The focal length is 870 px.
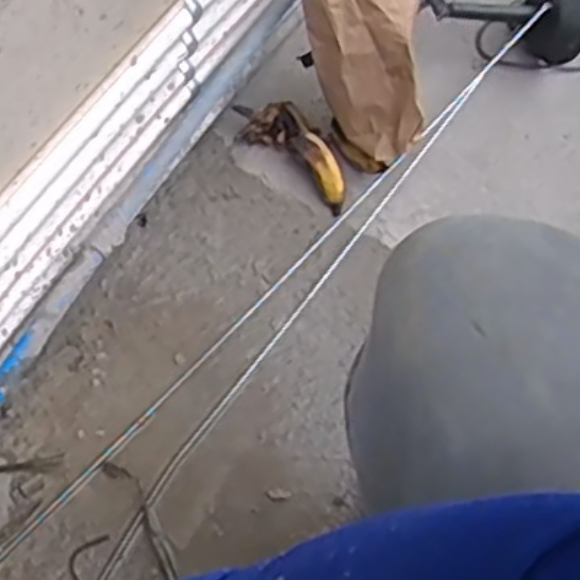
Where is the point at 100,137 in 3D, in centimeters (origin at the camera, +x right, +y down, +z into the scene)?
(-16.7, -13.5, 74.4)

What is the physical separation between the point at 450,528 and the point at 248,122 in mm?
717

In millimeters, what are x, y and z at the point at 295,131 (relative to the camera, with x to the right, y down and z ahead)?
(6, -190, 1029)

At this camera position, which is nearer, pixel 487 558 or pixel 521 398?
pixel 487 558

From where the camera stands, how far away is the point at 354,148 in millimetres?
1024

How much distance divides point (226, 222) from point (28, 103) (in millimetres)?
389

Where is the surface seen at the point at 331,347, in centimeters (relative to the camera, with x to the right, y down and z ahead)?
(4.3, 6.0, 95.8)

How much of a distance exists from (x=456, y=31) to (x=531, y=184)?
23.3cm

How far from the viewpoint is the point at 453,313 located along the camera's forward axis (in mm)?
497

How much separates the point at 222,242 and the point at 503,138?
1.297ft

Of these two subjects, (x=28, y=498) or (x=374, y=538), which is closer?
(x=374, y=538)

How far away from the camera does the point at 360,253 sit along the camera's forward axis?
1.02 m

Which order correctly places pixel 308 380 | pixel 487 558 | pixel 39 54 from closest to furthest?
pixel 487 558 < pixel 39 54 < pixel 308 380

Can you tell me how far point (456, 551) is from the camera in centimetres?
38.3

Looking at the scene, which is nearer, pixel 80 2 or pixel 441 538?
pixel 441 538

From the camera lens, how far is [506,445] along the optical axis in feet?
1.53

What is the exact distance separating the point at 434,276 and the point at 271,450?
1.451 feet

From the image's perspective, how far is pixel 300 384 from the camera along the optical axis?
940mm

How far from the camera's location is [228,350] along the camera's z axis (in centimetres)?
94.9

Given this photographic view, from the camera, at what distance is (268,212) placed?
3.361 ft

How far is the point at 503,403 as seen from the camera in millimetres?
470

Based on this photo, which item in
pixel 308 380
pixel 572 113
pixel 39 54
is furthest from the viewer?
pixel 572 113

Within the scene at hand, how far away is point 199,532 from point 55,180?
14.71 inches
